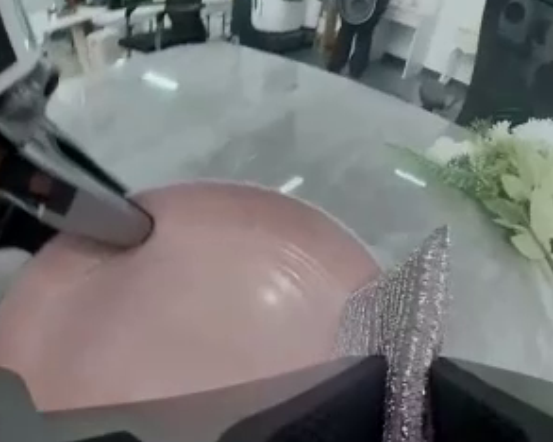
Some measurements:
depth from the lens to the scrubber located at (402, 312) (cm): 10.3
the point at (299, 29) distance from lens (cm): 312.1
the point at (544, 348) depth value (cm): 13.5
